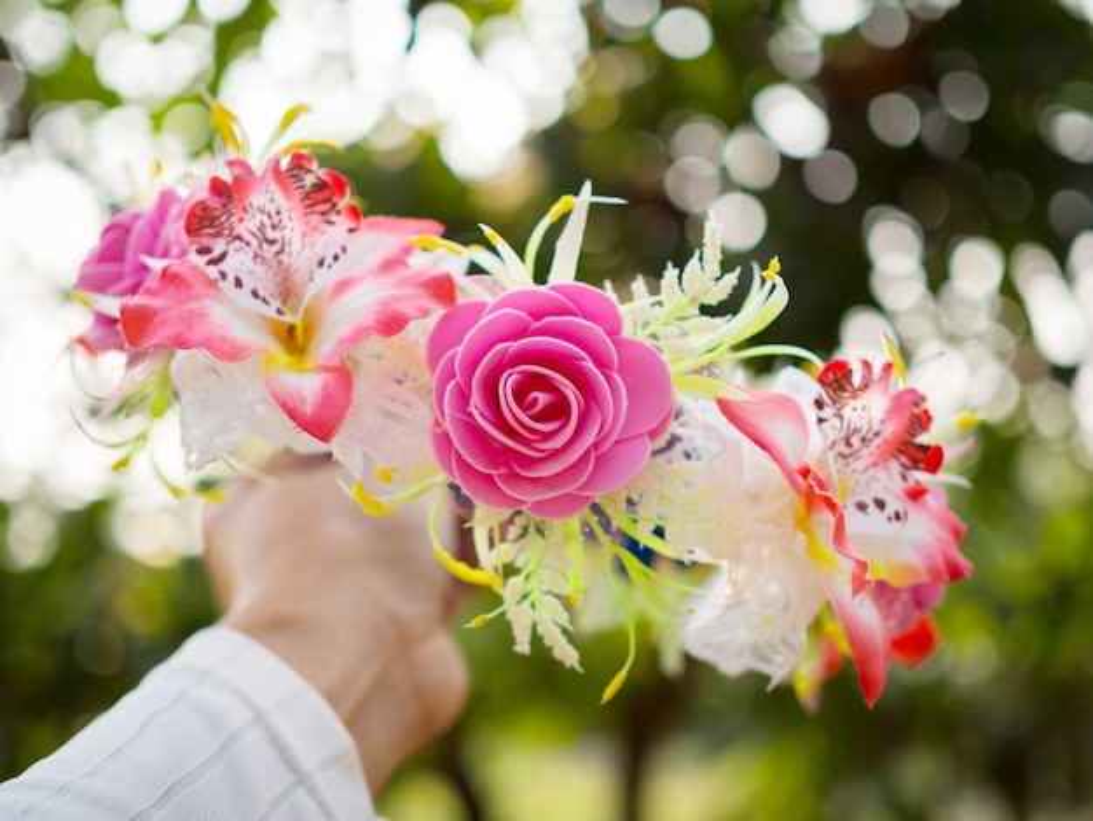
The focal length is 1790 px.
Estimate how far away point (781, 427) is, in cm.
33.7
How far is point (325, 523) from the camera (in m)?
0.452
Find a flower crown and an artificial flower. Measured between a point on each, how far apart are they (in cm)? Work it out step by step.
Flower crown: at (543, 414), depth ≈ 31.6 cm
Artificial flower: at (852, 517), depth ≈ 35.3 cm
Gap in the image plane ≈ 6.4 cm
Depth gap = 35.3 − 31.6 = 3.7 cm
Total distance = √(gap in the image plane² + depth gap²) = √(6.4² + 3.7²) = 7.4 cm
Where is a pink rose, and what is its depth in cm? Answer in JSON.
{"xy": [543, 399], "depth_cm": 31.4}
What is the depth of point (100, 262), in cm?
37.4
